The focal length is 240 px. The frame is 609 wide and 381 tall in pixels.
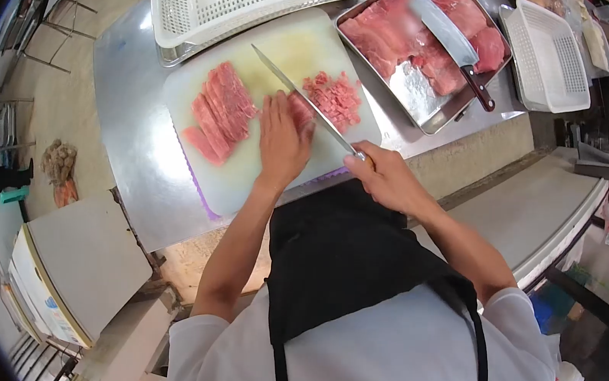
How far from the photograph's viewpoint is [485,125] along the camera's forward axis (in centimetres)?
45.8

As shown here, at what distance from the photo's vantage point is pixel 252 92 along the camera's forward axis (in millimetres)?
462

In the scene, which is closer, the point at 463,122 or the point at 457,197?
the point at 463,122

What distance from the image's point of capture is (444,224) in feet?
0.93

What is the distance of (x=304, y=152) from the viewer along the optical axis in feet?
1.33

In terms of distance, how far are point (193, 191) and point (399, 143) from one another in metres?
0.48

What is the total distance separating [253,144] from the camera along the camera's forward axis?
1.476 feet

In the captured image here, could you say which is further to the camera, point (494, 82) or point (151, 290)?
point (151, 290)

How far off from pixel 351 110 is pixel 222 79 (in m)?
0.27

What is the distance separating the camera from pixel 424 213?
0.29m

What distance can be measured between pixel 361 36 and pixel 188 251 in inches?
63.82

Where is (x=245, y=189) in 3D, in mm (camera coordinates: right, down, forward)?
(-124, -3, 484)

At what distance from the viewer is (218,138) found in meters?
0.42

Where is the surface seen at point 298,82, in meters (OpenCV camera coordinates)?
(-0.015, -0.215, 0.434)

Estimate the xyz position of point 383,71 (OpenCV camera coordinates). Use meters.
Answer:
(0.154, -0.238, 0.410)

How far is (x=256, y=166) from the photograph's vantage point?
464mm

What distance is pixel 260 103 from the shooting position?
1.532 ft

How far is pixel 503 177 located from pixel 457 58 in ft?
4.09

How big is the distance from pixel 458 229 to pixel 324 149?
0.30m

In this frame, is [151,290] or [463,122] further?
[151,290]

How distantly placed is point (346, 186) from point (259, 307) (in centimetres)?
30.2
